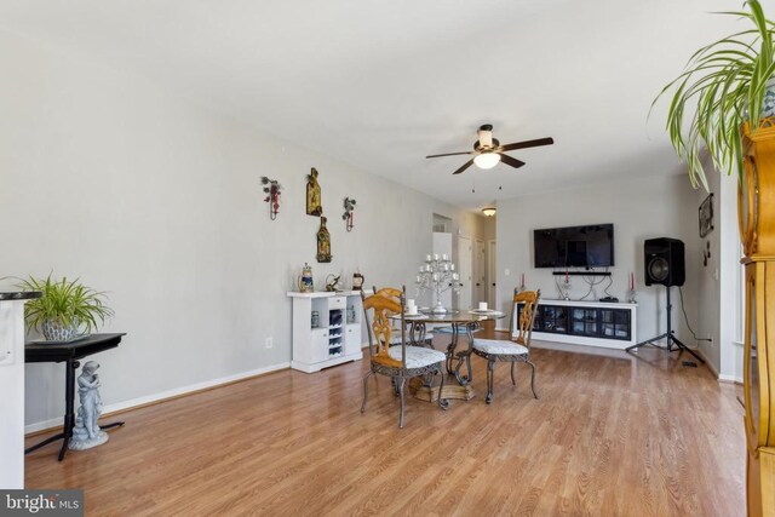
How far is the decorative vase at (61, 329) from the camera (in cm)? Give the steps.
Opposite edges: (41, 330), (77, 332)
True size ≈ 22.7 cm
Size in pixels = √((77 - 41)² + (332 - 330)²) = 36 px
Focal length ≈ 370 px
Distance = focal length × true size / size in pixels = 370 × 22.7 / 36 = 233.3 cm
